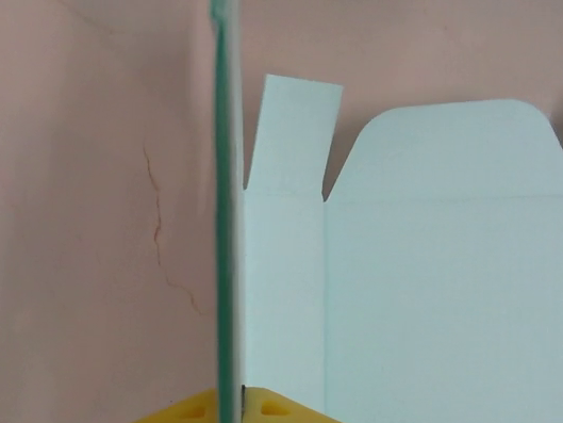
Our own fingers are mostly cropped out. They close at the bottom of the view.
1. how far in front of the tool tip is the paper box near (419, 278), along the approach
9.4 centimeters
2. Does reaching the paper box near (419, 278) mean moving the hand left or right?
Right
